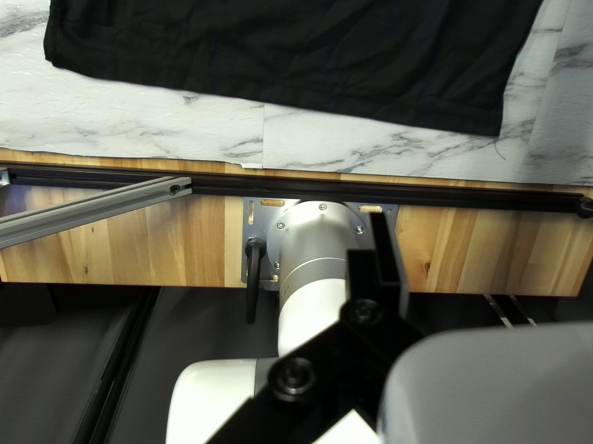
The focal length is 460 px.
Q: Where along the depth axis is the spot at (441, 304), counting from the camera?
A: 656 millimeters.
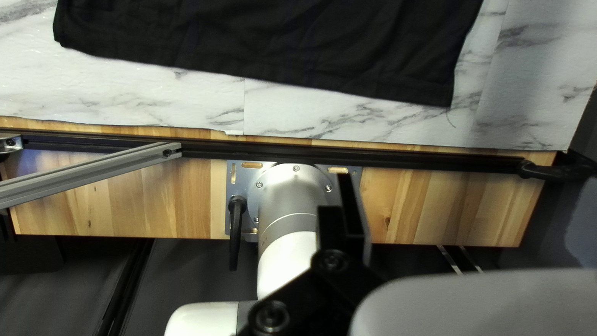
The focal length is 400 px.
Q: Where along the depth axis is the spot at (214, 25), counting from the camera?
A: 463 millimeters.
